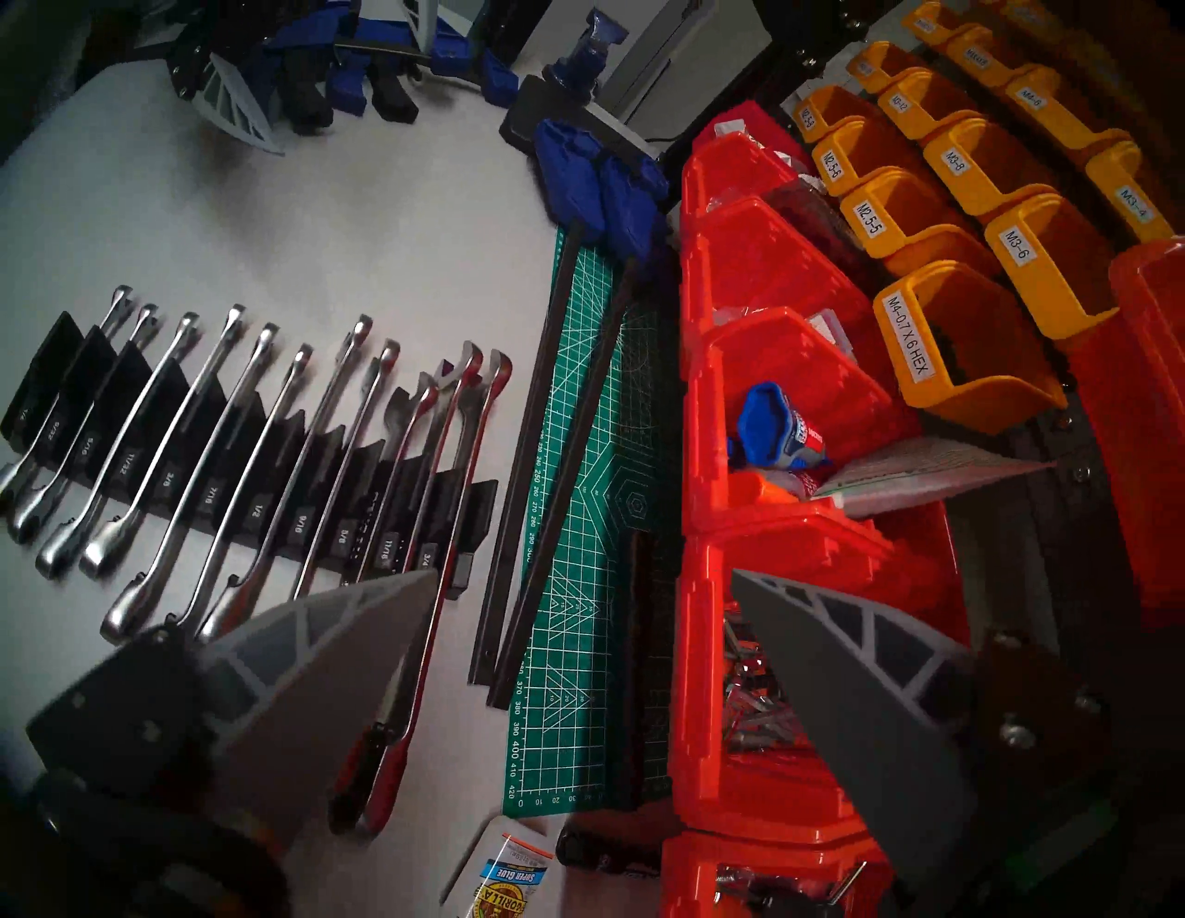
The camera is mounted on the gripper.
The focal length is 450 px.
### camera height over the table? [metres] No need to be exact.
0.23 m

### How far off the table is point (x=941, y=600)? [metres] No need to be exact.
0.16 m

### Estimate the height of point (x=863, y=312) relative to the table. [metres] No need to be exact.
0.16 m

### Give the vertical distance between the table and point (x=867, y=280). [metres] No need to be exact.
0.17 m

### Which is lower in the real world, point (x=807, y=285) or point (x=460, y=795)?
point (x=460, y=795)

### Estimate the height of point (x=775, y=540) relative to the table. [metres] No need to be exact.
0.14 m

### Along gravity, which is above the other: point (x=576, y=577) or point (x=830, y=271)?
point (x=830, y=271)

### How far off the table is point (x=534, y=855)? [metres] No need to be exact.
0.02 m

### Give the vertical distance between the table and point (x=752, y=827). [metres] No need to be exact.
0.13 m

